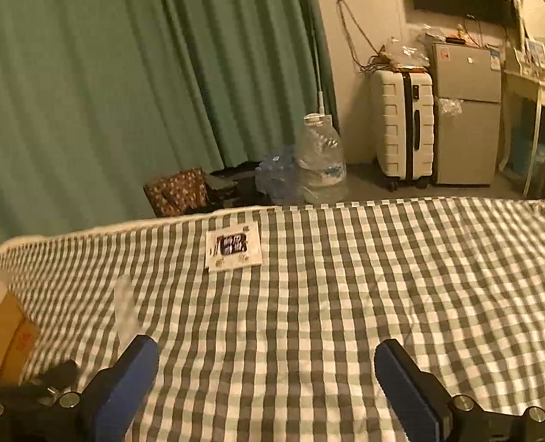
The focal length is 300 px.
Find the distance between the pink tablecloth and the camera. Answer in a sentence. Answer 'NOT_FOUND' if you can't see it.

NOT_FOUND

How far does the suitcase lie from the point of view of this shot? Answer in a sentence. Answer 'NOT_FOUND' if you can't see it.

It's about 1263 mm away.

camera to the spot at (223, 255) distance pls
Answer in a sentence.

That's 301 mm.

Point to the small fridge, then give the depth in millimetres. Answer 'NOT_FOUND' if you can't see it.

(467, 113), 1130 mm

